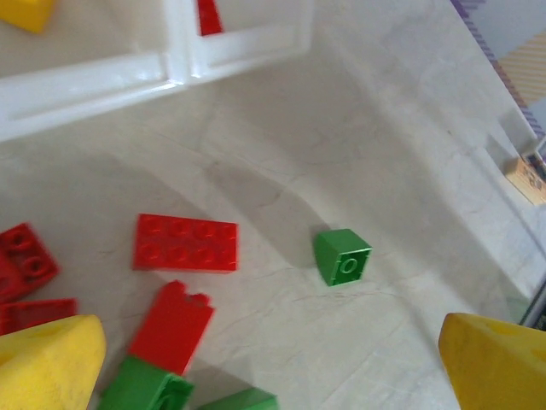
Which side edge of the image, right or left, would the legos reach if pushed sideways along the longest route out?
Right.

If the image is split into two equal columns numbered 0 and 1 from the right, which holds the containers at (94, 85), column 0 or column 1?
Column 1.

